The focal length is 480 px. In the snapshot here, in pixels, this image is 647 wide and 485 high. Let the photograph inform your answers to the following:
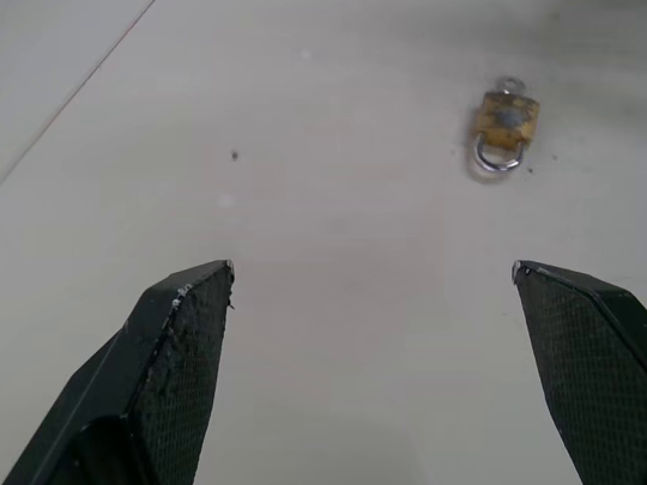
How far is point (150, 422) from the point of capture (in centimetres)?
6.2

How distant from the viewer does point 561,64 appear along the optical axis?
21.1 centimetres

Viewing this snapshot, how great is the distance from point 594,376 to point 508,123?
13.9 cm

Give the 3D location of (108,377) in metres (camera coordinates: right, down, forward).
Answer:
(-0.028, 0.018, 0.061)

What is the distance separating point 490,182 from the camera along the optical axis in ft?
0.59

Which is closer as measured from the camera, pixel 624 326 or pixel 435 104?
pixel 624 326

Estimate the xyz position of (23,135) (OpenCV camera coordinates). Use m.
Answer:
(-0.134, -0.048, 0.211)

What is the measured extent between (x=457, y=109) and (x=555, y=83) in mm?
47

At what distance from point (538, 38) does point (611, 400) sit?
0.20 m

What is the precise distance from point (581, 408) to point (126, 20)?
26.9cm

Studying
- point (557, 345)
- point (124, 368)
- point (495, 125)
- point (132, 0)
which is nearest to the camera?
point (124, 368)

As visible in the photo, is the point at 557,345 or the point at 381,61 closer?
the point at 557,345

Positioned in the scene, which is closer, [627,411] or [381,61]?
[627,411]

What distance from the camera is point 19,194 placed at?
194 millimetres

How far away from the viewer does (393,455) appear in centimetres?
9.8

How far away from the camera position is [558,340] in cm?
8.4

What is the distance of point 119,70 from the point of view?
0.757ft

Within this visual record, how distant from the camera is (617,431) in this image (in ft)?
0.22

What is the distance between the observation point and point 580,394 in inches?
2.99

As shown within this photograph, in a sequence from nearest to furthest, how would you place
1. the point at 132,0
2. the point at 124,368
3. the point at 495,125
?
the point at 124,368, the point at 495,125, the point at 132,0

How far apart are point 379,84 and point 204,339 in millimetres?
161

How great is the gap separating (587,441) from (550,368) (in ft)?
0.05

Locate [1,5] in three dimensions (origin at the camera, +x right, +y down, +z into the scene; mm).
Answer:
(-179, -132, 262)
